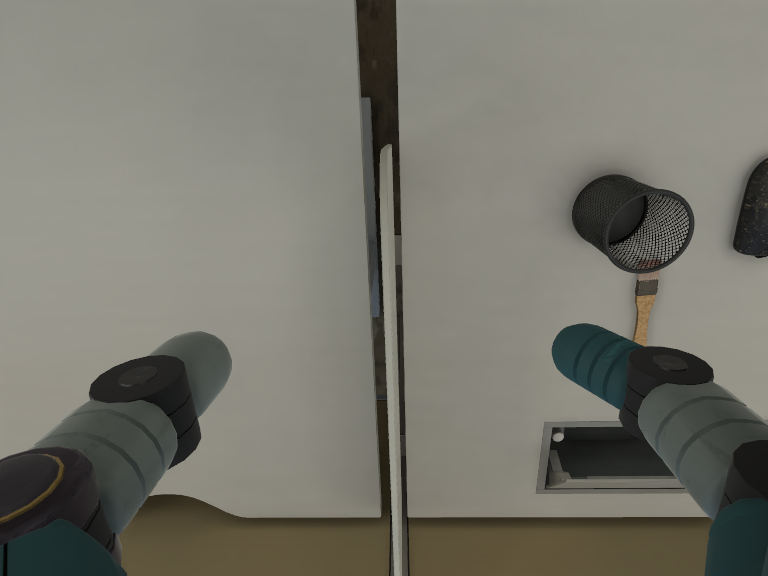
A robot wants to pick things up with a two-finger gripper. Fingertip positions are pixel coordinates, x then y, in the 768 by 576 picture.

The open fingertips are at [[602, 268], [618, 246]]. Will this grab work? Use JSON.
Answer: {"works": true}

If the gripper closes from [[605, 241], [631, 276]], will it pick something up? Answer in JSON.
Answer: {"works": false, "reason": "finger_hits_object"}

